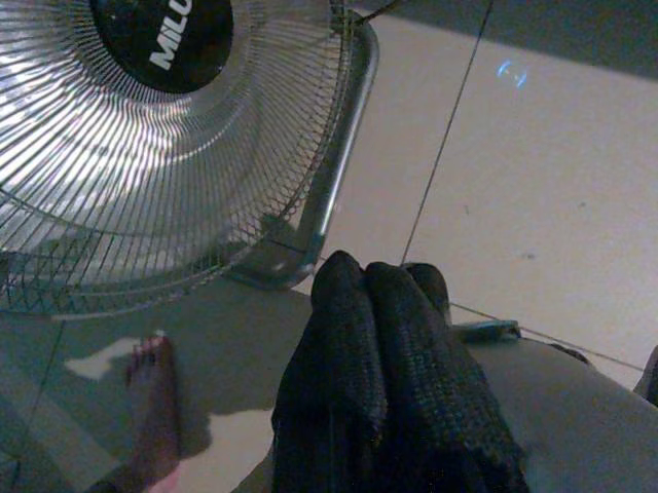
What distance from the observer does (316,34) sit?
35.0cm

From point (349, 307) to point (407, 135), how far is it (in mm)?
566

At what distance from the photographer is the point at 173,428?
65.2 cm

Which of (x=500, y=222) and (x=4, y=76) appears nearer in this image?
(x=4, y=76)

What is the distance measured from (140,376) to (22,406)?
0.813ft

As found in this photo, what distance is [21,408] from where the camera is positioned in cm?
72.4

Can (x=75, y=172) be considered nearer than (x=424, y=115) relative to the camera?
Yes

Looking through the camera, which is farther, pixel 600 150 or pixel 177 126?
pixel 600 150

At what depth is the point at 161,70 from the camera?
29.0cm

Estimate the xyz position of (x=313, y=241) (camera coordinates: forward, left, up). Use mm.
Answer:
(616, 30, 6)

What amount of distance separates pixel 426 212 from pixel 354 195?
0.107m

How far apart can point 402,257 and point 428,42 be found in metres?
0.311

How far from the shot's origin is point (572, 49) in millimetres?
580

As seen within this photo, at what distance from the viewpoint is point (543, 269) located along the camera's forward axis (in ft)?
1.912

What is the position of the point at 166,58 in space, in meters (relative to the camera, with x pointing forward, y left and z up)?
(0.286, 0.115, 0.130)

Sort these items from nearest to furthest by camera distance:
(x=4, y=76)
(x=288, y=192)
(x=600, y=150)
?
(x=4, y=76)
(x=288, y=192)
(x=600, y=150)

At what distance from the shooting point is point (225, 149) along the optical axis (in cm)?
34.6

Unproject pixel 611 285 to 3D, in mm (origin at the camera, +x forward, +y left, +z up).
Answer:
(565, -377, -53)

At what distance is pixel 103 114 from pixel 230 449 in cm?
55.3

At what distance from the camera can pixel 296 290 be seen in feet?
2.080

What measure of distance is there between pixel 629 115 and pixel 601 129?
4.0 centimetres

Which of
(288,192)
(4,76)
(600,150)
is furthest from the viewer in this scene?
(600,150)

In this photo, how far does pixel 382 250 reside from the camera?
2.016ft
